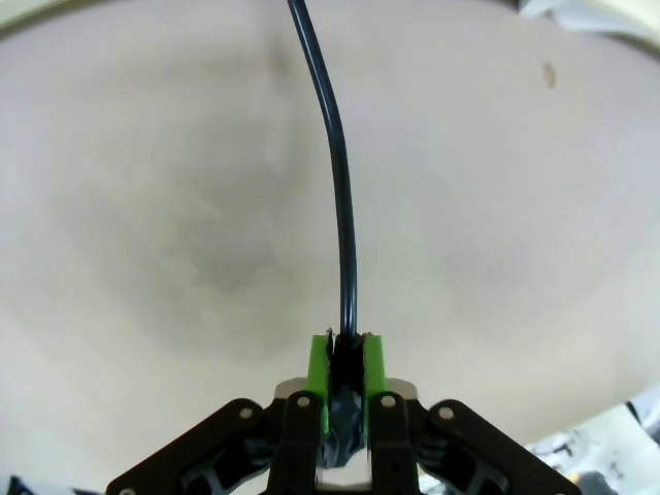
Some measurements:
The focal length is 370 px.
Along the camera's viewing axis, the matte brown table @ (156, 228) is 0.189 m out.
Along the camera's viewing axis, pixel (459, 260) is 0.226 m out.
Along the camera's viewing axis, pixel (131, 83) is 0.156 m out.
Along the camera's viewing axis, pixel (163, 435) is 0.251 m out.
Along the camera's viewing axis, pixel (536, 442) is 0.343 m out.
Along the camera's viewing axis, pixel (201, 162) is 0.180 m out.
